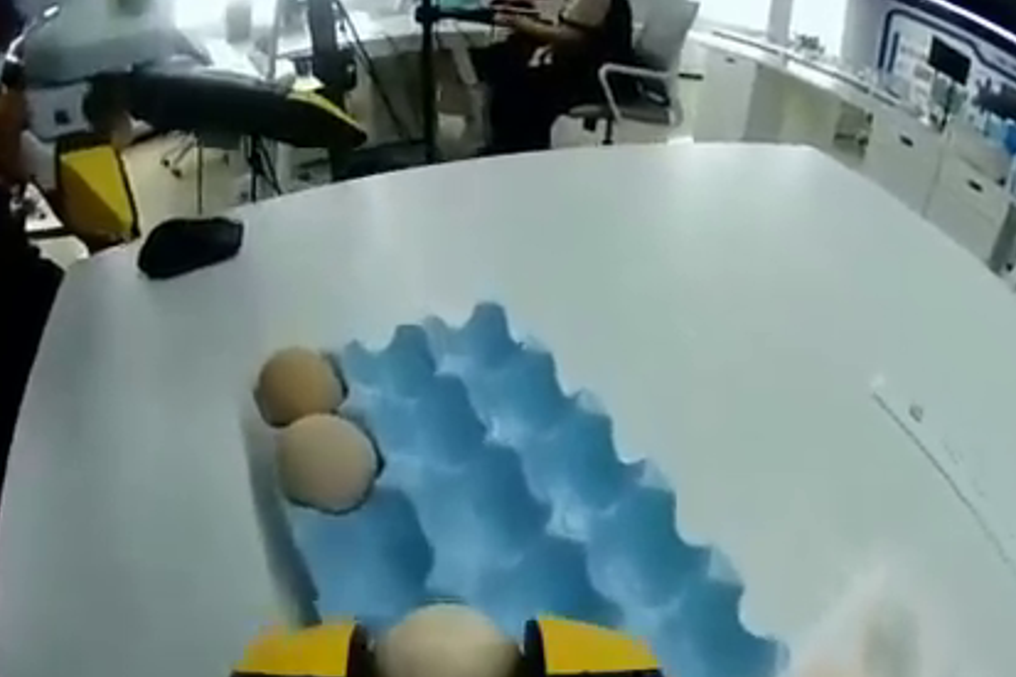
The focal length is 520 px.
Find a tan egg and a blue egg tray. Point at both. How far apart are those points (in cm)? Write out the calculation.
Tan egg: pixel (328, 461), depth ≈ 19.4 cm
Blue egg tray: pixel (508, 510), depth ≈ 20.3 cm
Offset in the image plane ≈ 7.3 cm
Depth offset = 20.3 - 19.4 = 0.9 cm
Total distance = √(offset in the image plane² + depth offset²) = √(7.3² + 0.9²) = 7.4 cm
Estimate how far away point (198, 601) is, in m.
0.197
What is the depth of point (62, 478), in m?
0.241
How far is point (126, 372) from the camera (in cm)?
30.6
